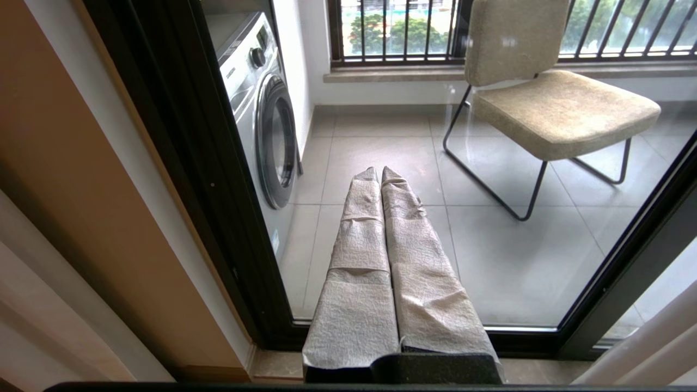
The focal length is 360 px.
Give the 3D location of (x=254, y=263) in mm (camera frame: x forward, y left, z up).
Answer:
(943, 259, -147)

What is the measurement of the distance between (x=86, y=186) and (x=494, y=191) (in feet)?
5.138

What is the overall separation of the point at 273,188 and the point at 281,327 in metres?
0.457

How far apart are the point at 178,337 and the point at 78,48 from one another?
2.425ft

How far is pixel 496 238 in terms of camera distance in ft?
4.941

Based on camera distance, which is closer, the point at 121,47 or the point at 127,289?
the point at 121,47

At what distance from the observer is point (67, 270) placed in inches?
25.85

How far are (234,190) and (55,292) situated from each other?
0.357 m

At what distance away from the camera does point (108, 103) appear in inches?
20.78

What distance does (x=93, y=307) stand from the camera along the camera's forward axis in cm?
71.3

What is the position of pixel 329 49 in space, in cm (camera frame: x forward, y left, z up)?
(202.9, 12.8, 91.2)

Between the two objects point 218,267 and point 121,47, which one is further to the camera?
point 218,267

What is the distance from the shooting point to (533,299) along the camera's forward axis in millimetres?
1301

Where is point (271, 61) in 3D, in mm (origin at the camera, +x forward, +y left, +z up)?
(1189, 271, 495)

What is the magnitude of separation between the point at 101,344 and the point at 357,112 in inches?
69.81

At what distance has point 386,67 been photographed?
2.060 metres

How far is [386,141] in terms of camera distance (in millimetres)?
1983

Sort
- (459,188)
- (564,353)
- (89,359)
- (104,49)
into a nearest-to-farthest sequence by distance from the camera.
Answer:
(104,49), (89,359), (564,353), (459,188)

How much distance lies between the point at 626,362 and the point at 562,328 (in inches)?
10.60

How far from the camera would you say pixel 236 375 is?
3.599ft

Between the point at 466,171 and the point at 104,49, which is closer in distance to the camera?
the point at 104,49

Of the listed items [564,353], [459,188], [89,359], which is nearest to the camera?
[89,359]

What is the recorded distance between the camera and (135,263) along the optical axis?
2.381 feet
